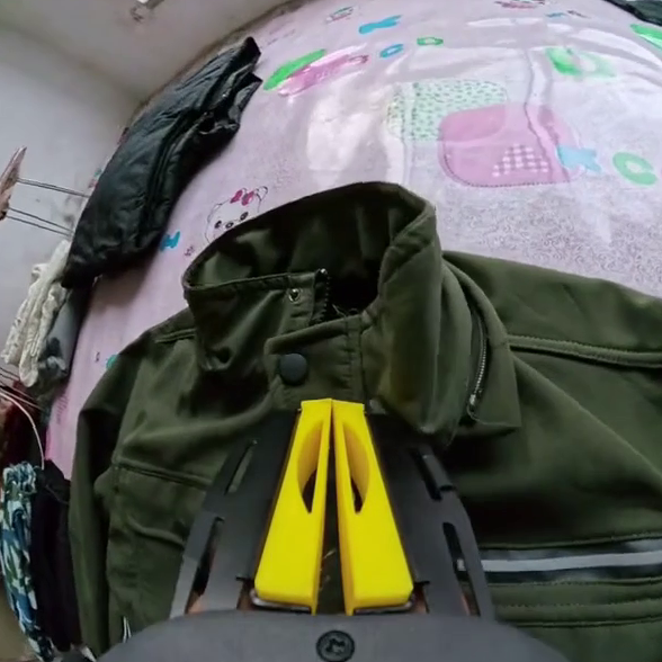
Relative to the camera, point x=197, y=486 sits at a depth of 21.4 cm.
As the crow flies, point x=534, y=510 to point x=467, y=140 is 28.1 cm.
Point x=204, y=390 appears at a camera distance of 23.9 cm.
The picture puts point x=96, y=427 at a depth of 27.4 cm.
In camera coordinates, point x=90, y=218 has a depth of 46.0 cm.
